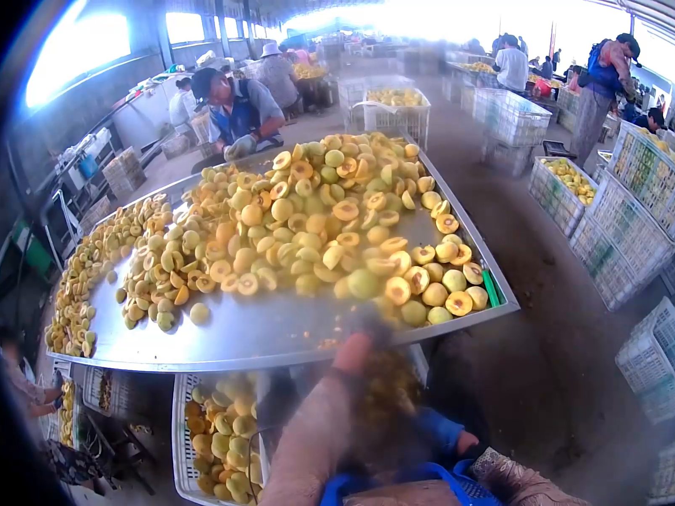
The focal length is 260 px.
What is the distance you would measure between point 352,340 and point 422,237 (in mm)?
412

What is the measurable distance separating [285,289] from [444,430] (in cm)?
51.7

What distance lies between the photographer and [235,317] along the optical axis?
676 millimetres

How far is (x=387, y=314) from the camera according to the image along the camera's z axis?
0.55 m

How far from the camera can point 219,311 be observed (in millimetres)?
698

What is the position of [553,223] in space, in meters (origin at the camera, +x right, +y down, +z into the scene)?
(1.223, -0.181, 1.101)

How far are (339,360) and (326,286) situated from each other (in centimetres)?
27.5

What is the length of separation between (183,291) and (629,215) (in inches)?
66.52

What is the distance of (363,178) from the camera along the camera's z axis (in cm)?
81.8

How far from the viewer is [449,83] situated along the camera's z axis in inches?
124.96

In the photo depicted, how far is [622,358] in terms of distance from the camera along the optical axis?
0.49 metres

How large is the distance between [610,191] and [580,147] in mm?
767

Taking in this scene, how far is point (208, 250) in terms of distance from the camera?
74.8 centimetres

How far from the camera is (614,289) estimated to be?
2.070 feet

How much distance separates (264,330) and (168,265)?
423 mm

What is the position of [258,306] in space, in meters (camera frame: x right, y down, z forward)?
(-0.221, 0.142, 0.680)

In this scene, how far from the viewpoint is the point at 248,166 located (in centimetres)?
123.7

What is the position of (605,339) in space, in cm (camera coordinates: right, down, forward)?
(108.9, 37.0, 58.6)
